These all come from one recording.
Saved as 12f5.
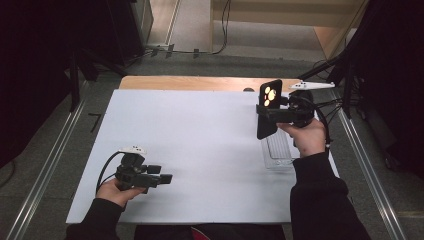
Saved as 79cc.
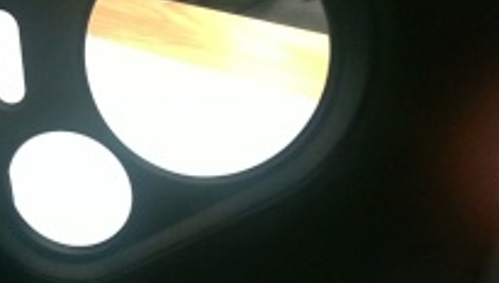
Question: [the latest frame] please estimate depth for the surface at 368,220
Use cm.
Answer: 7.8

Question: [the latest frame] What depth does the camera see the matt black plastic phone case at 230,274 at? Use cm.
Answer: 7.7

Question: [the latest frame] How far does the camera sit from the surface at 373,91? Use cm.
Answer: 7.3

